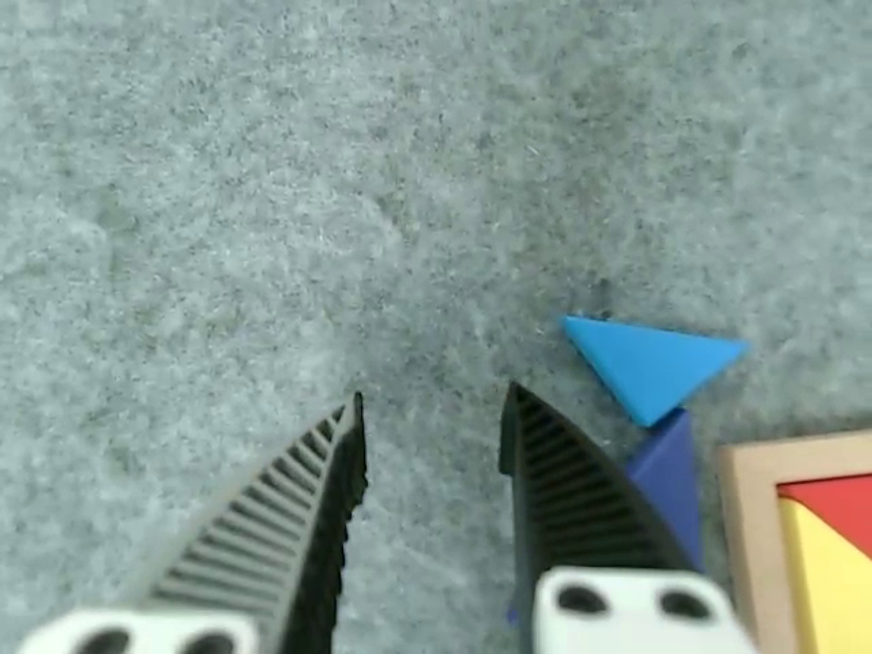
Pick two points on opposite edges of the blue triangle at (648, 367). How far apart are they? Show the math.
True span ≈ 2.4 cm
Edge pixels: (640, 424), (655, 329)
Span in pixels = √((655 - 640)² + (424 - 329)²) = 96 px
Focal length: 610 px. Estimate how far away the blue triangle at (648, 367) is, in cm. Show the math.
Depth = focal length · true span / span in pixels = 610 · 2.4 / 96 = 15.2 cm
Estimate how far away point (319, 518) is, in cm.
9.4
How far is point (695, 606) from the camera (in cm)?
7.9
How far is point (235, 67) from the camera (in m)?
0.169
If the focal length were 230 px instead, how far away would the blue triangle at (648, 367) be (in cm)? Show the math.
Depth = focal length · true span / span in pixels = 230 · 2.4 / 96 = 5.8 cm
